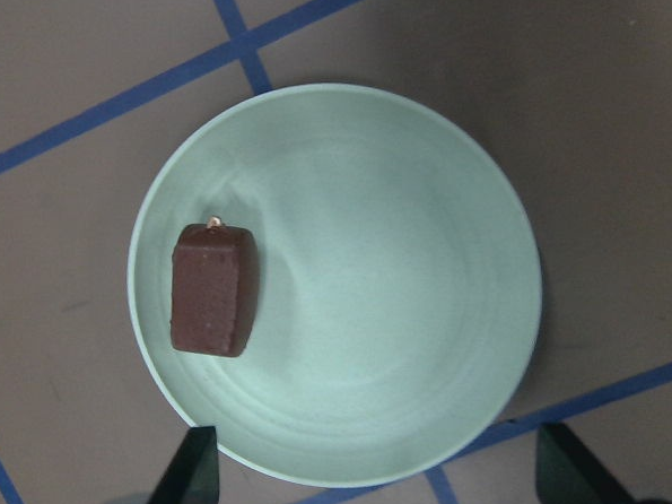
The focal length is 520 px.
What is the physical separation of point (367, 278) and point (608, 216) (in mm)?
124

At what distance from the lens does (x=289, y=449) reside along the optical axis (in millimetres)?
280

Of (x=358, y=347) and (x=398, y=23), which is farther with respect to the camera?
(x=358, y=347)

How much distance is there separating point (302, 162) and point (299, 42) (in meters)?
0.06

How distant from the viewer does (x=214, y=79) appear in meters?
0.26

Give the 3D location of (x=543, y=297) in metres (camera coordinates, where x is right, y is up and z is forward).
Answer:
(0.107, -0.024, 0.271)

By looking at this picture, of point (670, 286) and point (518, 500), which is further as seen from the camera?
point (518, 500)

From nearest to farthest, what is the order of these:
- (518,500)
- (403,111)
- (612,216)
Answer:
(403,111), (612,216), (518,500)

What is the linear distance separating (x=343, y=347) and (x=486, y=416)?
7.9 centimetres

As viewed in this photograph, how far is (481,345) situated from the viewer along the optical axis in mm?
267

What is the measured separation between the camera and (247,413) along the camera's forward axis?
282mm

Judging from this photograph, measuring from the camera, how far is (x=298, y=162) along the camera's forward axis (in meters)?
0.26

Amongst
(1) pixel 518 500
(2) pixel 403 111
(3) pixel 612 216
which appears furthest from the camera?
(1) pixel 518 500

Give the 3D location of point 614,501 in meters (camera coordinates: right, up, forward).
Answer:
(0.059, -0.053, 0.110)

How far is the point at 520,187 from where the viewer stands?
262 millimetres

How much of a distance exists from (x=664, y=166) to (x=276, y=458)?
0.804ft

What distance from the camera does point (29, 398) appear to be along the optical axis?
30.1 cm

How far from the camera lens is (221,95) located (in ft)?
0.87

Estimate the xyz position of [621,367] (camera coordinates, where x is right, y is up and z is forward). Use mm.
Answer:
(149, -60, 273)

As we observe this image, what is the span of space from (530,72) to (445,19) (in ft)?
0.16

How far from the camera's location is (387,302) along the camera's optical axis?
273 millimetres

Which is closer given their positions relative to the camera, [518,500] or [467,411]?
[467,411]

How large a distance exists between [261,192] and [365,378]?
0.369 ft
